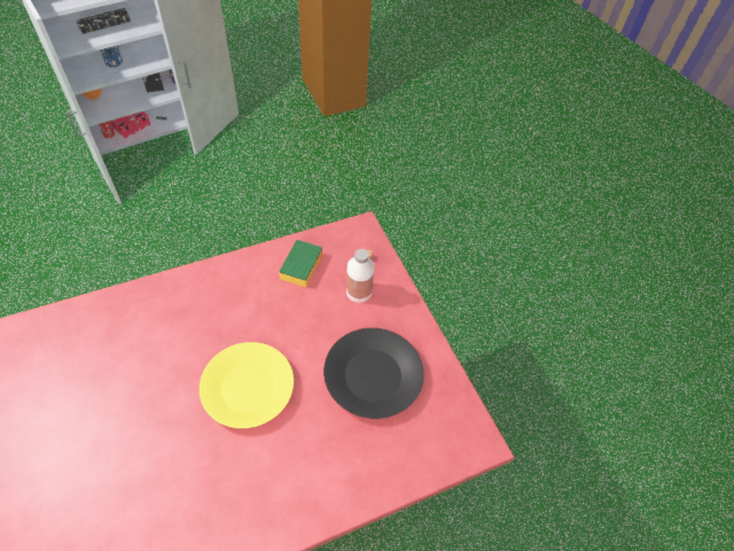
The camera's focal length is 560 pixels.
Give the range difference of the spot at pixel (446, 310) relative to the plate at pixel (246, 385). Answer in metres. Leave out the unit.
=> 0.99
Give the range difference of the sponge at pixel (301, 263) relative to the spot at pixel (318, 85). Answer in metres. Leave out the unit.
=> -1.41
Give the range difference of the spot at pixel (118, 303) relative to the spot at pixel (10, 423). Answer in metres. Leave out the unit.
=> 0.17
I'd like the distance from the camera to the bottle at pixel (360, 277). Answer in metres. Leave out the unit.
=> 1.22
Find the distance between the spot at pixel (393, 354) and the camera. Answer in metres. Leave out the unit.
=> 1.22
